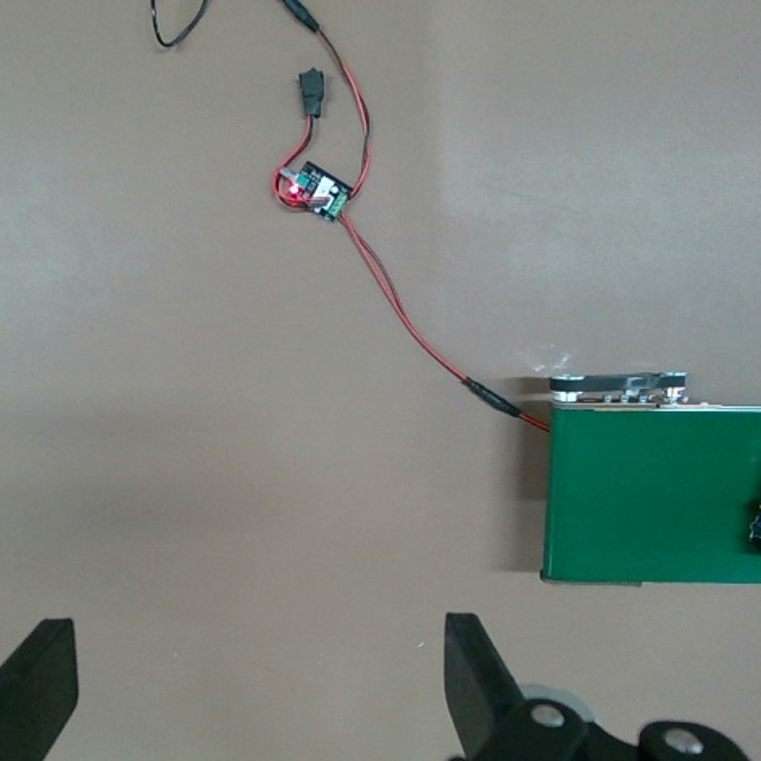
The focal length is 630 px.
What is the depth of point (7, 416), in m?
0.61
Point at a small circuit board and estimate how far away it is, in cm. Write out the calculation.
Position in the image: (328, 194)
Edges: (292, 175), (343, 206)
Apparent size = sqrt((343 - 292)**2 + (206 - 175)**2) = 60 px
Real size ~ 5.3 cm
Distance from the camera = focal length * real size / apparent size = 630 * 5.3 / 60 = 55.6 cm
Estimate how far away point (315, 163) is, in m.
0.56
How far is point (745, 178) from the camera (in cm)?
54.1
